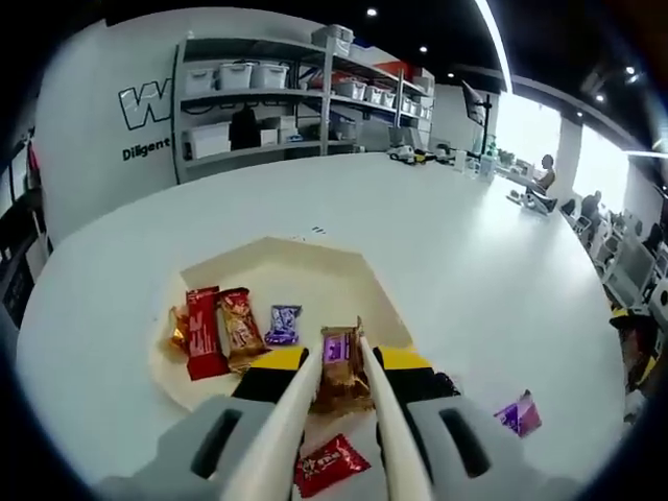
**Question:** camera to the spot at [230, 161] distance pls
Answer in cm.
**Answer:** 196.1 centimetres, roughly.

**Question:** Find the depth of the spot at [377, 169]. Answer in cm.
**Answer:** Close to 74.5 centimetres.

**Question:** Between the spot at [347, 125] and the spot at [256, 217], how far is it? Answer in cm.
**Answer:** About 257.0 centimetres.

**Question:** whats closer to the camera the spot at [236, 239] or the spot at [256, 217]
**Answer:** It looks like the spot at [236, 239] is nearer.

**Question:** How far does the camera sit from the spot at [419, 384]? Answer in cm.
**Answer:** It's 6.5 centimetres away.

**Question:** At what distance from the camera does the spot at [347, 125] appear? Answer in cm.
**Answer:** About 243.7 centimetres from the camera.

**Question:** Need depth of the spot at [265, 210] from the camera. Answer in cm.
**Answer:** It's about 38.8 centimetres away.

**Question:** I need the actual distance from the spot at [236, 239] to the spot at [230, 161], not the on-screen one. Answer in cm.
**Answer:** About 213.6 centimetres.

